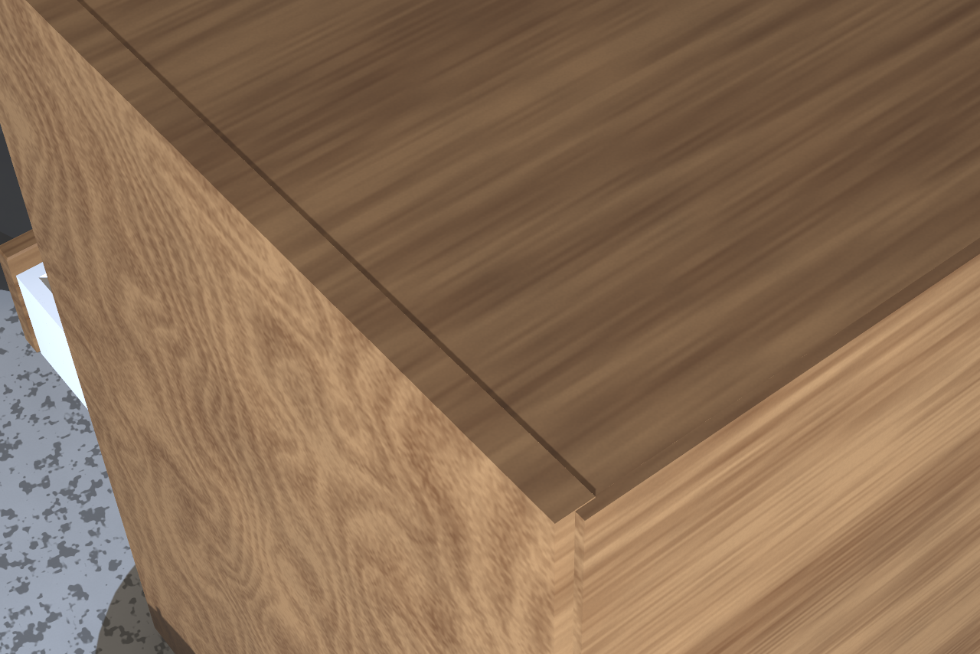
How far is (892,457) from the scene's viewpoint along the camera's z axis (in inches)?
19.89

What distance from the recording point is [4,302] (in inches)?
41.47

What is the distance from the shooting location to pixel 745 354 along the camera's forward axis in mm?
438

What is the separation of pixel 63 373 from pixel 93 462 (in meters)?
0.108

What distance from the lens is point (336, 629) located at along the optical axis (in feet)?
1.990

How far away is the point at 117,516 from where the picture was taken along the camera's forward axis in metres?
0.944

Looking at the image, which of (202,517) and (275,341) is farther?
(202,517)

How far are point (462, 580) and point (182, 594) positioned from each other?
35.1 centimetres

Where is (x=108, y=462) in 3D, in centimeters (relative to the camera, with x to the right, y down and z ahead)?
(-17.1, 6.1, 78.6)

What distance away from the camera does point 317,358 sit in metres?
0.483

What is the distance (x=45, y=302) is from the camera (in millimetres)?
840

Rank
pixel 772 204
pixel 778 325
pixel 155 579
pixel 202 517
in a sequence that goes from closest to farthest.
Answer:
pixel 778 325 → pixel 772 204 → pixel 202 517 → pixel 155 579

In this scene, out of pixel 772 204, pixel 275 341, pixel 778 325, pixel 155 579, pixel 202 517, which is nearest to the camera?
pixel 778 325

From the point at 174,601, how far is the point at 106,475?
164mm

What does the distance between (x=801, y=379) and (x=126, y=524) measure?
467 mm

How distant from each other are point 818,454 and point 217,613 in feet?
1.189

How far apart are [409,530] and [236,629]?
271mm

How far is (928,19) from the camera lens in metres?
0.525

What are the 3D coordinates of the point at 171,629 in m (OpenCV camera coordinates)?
(-0.156, 0.148, 0.859)

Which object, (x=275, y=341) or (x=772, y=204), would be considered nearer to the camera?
(x=772, y=204)

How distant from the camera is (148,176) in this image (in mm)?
528

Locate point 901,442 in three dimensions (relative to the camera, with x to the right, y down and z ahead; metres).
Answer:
(0.118, 0.033, 0.503)
